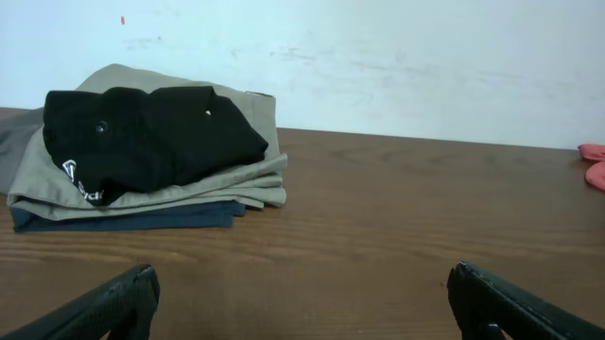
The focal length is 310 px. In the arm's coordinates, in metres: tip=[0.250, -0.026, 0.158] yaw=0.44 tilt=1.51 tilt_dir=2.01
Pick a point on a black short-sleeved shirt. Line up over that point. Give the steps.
Black short-sleeved shirt: at (151, 137)
Going straight down, the gripper lands: below the picture
Gap right in the picture ≈ -0.160 m
Gap up in the picture ≈ 0.249 m
Picture right, in the arm's axes = (cos(yaw), sin(yaw)) = (cos(0.44), sin(0.44)) = (0.905, 0.426)
Picture up, in the arm's axes = (-sin(yaw), cos(yaw)) = (-0.426, 0.905)
Move = gap right * picture right + gap up * picture up = -0.160 * (0.905, 0.426) + 0.249 * (-0.426, 0.905) = (-0.251, 0.157) m
Goal = tip + move = (0.250, -0.026) + (-0.251, 0.157) = (-0.001, 0.131) m
Distance to move = sqrt((-0.251)^2 + 0.157^2) = 0.296 m
Lined up before the move (within 0.02 m)? 0.296 >= 0.02, so no
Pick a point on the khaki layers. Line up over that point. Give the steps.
Khaki layers: at (217, 184)
Going straight down, the gripper lands: below the picture
Gap right in the picture ≈ -0.080 m
Gap up in the picture ≈ 0.225 m
Picture right, in the arm's axes = (cos(yaw), sin(yaw)) = (cos(0.44), sin(0.44)) = (0.905, 0.426)
Picture up, in the arm's axes = (-sin(yaw), cos(yaw)) = (-0.426, 0.905)
Move = gap right * picture right + gap up * picture up = -0.080 * (0.905, 0.426) + 0.225 * (-0.426, 0.905) = (-0.168, 0.170) m
Goal = tip + move = (0.250, -0.026) + (-0.168, 0.170) = (0.082, 0.144) m
Distance to move = sqrt((-0.168)^2 + 0.170^2) = 0.239 m
Lined up before the move (within 0.02 m)? 0.239 >= 0.02, so no
